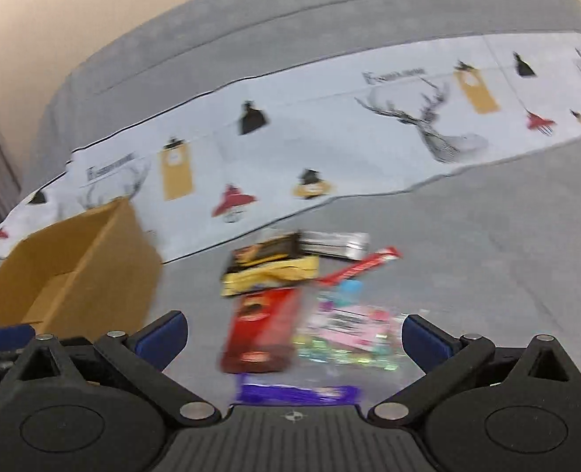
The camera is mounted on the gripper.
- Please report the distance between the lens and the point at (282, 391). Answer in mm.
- 259mm.
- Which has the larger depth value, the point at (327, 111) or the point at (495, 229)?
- The point at (327, 111).
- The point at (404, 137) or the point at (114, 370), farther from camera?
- The point at (404, 137).
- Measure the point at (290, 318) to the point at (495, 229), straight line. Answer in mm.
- 265mm.
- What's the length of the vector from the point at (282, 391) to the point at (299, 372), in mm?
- 31mm.
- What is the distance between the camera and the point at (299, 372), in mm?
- 285mm.
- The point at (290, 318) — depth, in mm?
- 333mm.
